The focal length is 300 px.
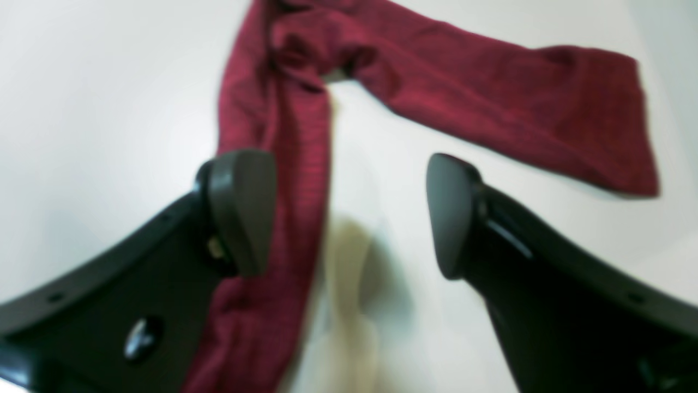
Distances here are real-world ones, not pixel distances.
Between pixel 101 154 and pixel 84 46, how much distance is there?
81mm

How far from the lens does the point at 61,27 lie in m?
0.200

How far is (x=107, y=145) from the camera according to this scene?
0.178 meters

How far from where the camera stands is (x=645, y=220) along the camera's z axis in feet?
0.515

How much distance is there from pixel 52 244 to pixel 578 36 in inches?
12.99

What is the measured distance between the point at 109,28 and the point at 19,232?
0.140 m

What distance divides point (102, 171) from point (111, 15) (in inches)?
4.41

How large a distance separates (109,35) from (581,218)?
308mm

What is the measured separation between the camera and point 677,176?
16.2cm

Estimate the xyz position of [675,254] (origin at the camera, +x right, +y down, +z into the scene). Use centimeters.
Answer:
(17.0, 3.0, 15.3)

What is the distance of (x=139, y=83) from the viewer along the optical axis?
186mm

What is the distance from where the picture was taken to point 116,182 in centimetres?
17.2

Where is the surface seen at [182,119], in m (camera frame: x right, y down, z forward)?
(-0.100, -0.046, 0.178)

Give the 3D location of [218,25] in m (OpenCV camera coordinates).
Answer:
(-0.084, -0.110, 0.191)

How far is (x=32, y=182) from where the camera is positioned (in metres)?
0.176

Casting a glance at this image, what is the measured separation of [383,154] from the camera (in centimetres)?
17.0

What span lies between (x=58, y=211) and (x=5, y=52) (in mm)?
128

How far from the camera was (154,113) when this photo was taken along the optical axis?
0.593 feet
